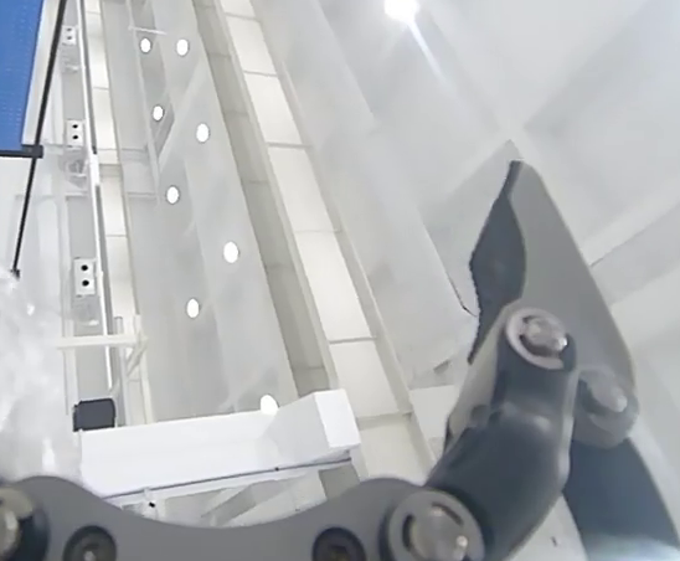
| the spot at pixel column 13, row 96 distance to camera (meters) | 2.62 |
| distance from camera to the spot at pixel column 640, row 62 (meters) | 4.53 |
| measured depth of the spot at pixel column 27, row 108 (meters) | 2.73 |
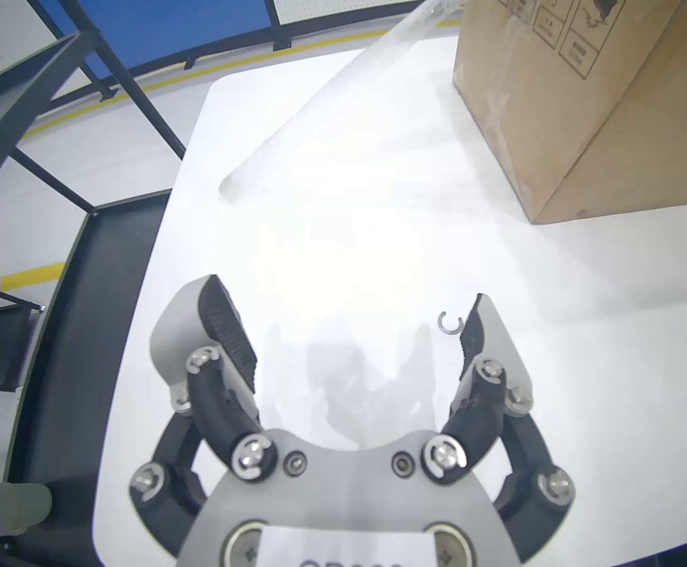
| the spot at pixel column 116, row 526 distance to camera (meters) | 0.16 |
| distance from camera to the spot at pixel column 481, row 351 (meters) | 0.09 |
| measured depth of the spot at pixel column 494, row 249 (meters) | 0.21 |
